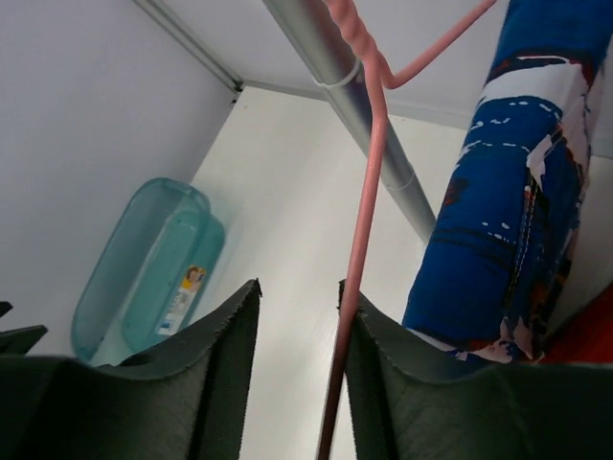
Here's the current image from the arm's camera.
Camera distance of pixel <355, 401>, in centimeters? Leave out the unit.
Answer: 10.4
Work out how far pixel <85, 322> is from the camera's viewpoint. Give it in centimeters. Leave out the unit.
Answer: 74.1
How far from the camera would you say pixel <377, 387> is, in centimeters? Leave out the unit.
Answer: 7.6
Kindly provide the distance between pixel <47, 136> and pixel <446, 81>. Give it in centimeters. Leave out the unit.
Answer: 65.8
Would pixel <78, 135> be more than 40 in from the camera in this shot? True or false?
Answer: False
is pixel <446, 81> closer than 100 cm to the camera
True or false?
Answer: True
